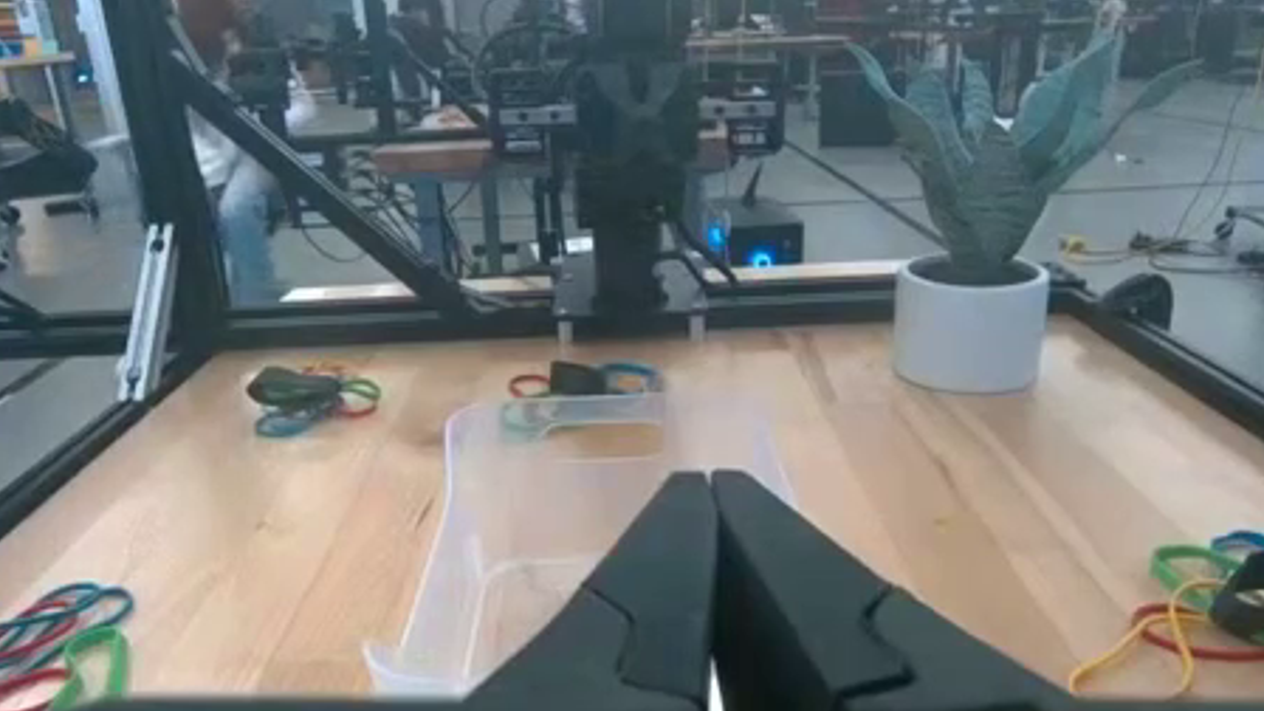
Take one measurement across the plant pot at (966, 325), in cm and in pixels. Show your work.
Real span: about 9.7 cm
Edge pixels: (895, 323), (1044, 329)
Span in pixels = sqrt((1044 - 895)^2 + (329 - 323)^2) = 149 px
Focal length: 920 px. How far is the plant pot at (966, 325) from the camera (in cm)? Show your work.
Depth = focal length * real span / span in pixels = 920 * 9.7 / 149 = 59.9 cm
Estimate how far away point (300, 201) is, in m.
0.765
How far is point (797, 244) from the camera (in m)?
3.230
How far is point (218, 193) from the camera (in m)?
0.783
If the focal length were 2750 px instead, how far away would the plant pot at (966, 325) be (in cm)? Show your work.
Depth = focal length * real span / span in pixels = 2750 * 9.7 / 149 = 179.0 cm
